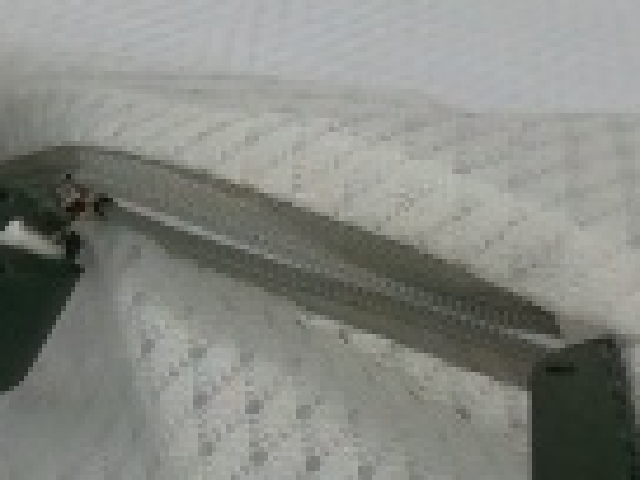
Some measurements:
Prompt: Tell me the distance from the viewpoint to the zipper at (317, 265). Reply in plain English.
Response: Somewhere near 138 millimetres.

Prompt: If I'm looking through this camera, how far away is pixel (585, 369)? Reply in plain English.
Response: 93 millimetres, roughly.

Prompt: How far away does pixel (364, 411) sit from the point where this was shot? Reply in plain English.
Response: It's 127 millimetres away.

